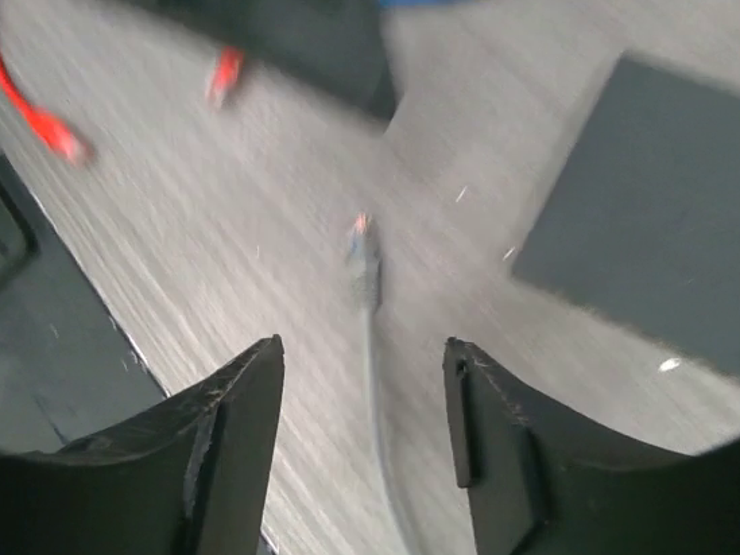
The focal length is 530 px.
Prompt: Depth of the surface at x=452, y=119 from the viewer? In centimetres, please.
Response: ~24.8 cm.

Prompt: Looking at this photo, what's the depth of the surface at x=250, y=530? In centimetres, please.
Response: ~11.5 cm.

Prompt: what depth is the surface at x=609, y=280 at
In centimetres, please.
Response: ~20.0 cm.

Prompt: Could you check if the surface at x=644, y=93 is closer to the camera than 48 cm?
Response: Yes.

